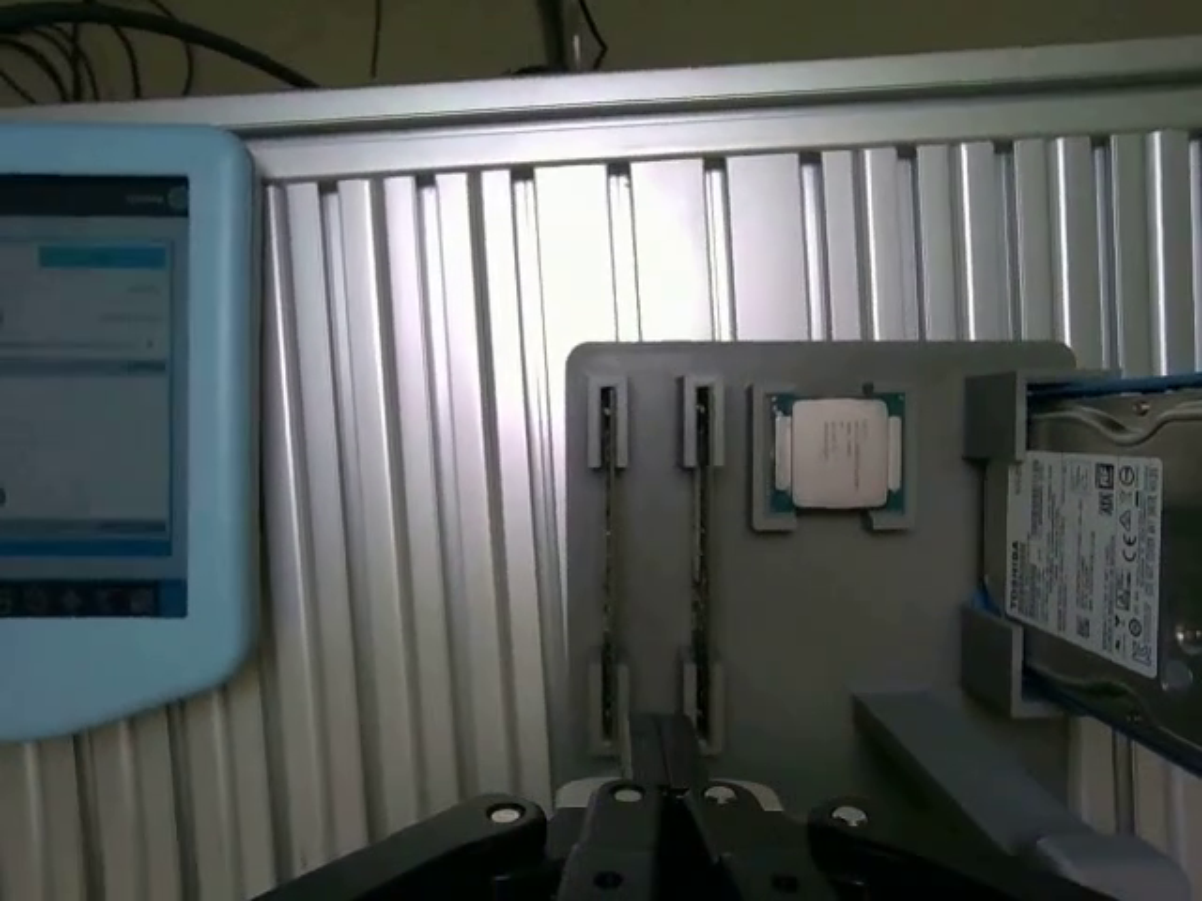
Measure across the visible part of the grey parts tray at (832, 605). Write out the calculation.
Physical span ≈ 19.0 cm
Edge pixels: (799, 806), (821, 343)
Span in the image = √((821 − 799)² + (806 − 343)²) = 464 px
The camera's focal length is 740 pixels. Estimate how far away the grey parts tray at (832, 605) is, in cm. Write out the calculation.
Depth = focal length × physical span ÷ span in the image = 740 × 19.0 ÷ 464 = 30.3 cm
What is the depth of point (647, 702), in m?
0.300
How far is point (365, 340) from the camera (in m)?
0.306
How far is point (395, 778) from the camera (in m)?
0.311
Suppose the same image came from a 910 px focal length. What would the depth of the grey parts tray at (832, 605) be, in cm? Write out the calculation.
Depth = focal length × physical span ÷ span in the image = 910 × 19.0 ÷ 464 = 37.3 cm
